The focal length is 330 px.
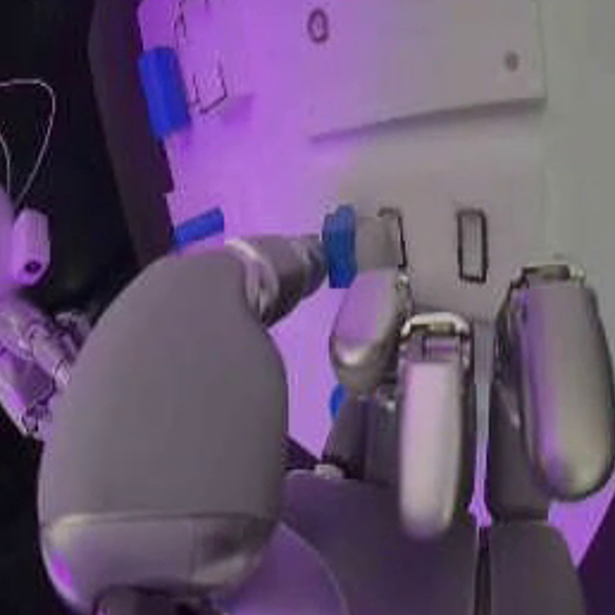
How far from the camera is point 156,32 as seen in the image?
23.8 cm

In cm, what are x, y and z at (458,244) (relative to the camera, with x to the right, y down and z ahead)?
(5.9, -1.9, 11.8)

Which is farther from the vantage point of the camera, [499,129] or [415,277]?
[415,277]

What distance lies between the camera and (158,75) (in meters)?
0.214

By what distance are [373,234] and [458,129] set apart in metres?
0.047

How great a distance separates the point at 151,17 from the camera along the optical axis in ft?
0.776

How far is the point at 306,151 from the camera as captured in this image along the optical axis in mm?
163

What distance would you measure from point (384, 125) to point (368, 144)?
0.011 meters

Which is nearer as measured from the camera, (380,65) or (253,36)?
(380,65)

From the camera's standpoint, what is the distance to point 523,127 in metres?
0.088

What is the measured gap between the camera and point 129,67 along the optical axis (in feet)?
1.077

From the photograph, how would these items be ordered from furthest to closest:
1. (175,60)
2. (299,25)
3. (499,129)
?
(175,60) → (299,25) → (499,129)

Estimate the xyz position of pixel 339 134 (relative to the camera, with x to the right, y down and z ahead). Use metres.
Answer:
(0.015, -0.066, 0.144)

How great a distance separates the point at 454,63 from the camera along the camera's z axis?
9.1cm

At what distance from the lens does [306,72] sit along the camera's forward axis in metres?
0.139

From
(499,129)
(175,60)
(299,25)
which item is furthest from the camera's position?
(175,60)

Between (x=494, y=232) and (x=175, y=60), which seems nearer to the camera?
(x=494, y=232)

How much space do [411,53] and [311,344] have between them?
0.550ft

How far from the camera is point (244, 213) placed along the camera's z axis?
0.225m

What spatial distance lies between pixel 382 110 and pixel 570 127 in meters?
0.071

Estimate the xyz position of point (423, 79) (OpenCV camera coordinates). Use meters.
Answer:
(0.042, -0.066, 0.102)

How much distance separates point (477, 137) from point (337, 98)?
63mm

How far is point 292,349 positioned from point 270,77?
16.1cm
